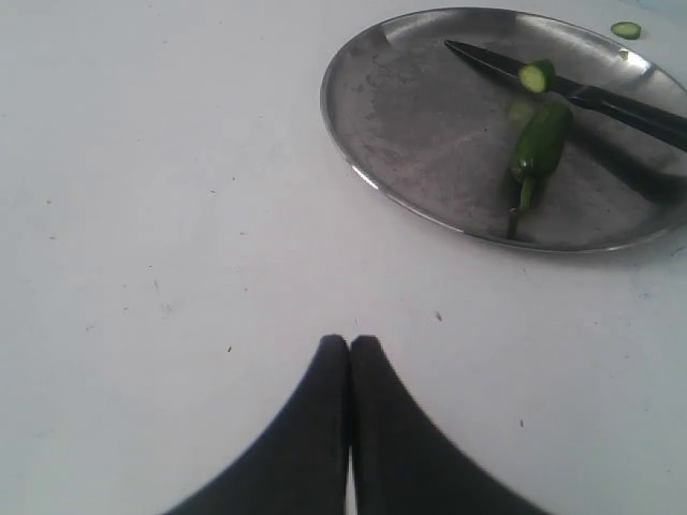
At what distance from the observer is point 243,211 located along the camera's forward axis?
0.272 meters

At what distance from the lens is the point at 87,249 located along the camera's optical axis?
9.78 inches

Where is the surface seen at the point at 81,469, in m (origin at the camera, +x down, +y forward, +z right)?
(0.080, 0.182, -0.089)

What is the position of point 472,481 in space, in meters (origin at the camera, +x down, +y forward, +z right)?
(0.031, 0.066, 0.016)

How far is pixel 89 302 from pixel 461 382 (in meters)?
0.160

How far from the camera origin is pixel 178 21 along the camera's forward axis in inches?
16.09

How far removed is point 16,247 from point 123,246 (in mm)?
47

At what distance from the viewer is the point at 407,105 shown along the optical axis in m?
0.350

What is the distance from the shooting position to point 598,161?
12.63 inches

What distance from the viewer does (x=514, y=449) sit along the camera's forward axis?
198mm

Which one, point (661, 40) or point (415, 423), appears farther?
point (661, 40)

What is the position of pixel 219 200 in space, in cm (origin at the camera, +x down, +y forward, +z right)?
(-1.8, 27.7, -6.4)

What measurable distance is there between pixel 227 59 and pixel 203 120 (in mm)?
75

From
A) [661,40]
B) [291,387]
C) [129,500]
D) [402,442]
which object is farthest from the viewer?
[661,40]

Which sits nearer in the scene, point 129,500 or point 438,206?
point 129,500

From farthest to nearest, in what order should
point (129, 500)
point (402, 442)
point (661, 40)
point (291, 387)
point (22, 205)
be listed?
1. point (661, 40)
2. point (22, 205)
3. point (291, 387)
4. point (129, 500)
5. point (402, 442)

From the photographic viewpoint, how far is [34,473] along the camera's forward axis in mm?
180

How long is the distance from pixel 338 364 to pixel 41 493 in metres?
0.138

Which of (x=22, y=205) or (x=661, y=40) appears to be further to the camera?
(x=661, y=40)

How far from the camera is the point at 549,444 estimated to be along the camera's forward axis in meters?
0.200

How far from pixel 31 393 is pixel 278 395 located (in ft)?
0.300

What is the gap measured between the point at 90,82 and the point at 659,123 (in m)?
0.358

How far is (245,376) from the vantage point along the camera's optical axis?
21.0cm
